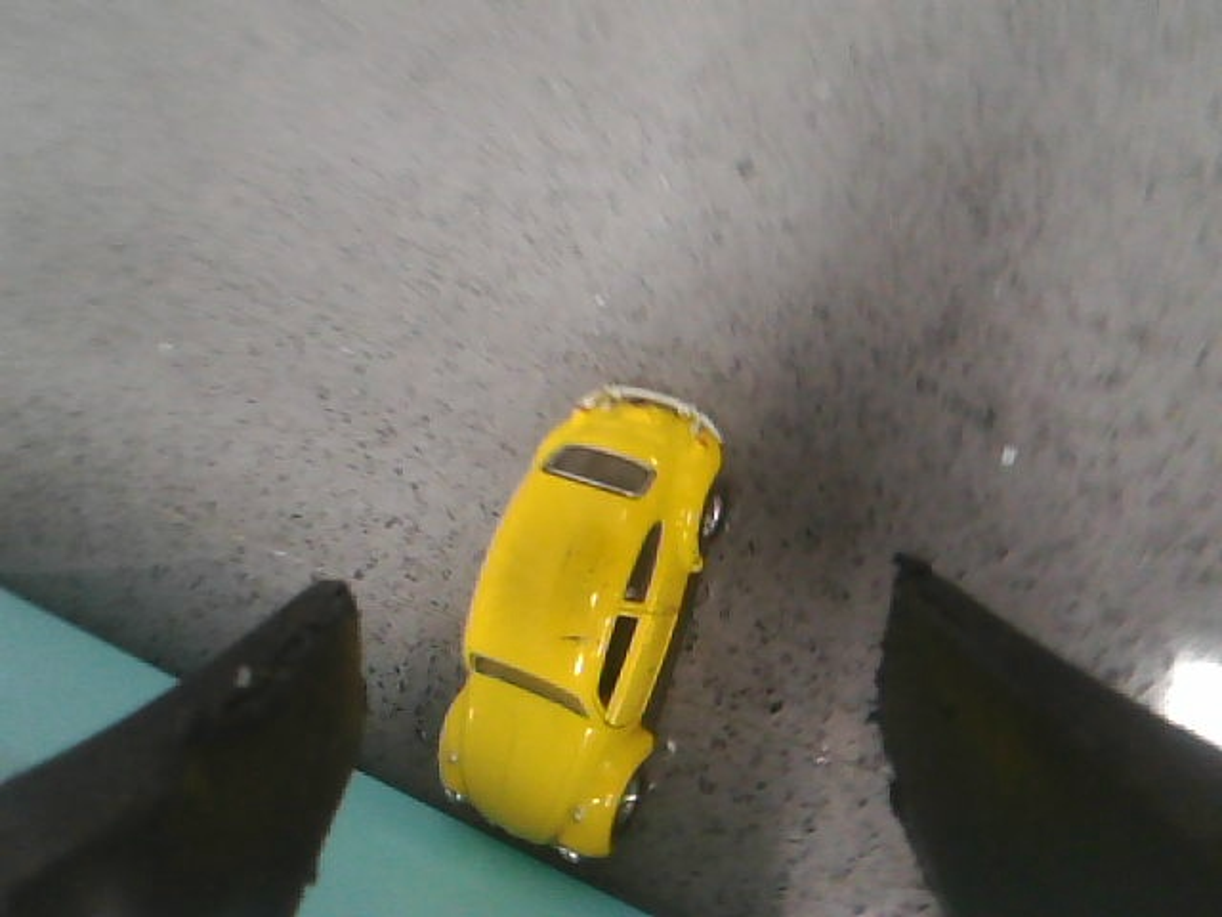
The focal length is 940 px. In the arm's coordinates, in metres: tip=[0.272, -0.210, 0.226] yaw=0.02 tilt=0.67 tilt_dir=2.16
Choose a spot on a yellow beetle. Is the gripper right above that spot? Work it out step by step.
Yellow beetle: at (617, 507)
Spot straight below the gripper: (781, 656)
Error right in the picture ~ -0.027 m
Error up in the picture ~ 0.031 m
Picture right, in the arm's axes = (cos(yaw), sin(yaw)) = (cos(0.02), sin(0.02)) = (1.000, 0.020)
Picture up, in the arm's axes = (-sin(yaw), cos(yaw)) = (-0.020, 1.000)
Move = error right * picture right + error up * picture up = -0.027 * (1.000, 0.020) + 0.031 * (-0.020, 1.000) = (-0.028, 0.030) m
Goal = tip + move = (0.272, -0.210) + (-0.028, 0.030) = (0.244, -0.180) m
Length of the move = sqrt((-0.028)**2 + 0.030**2) = 0.041 m
Lined up (within 0.02 m)? 0.041 >= 0.02, so no
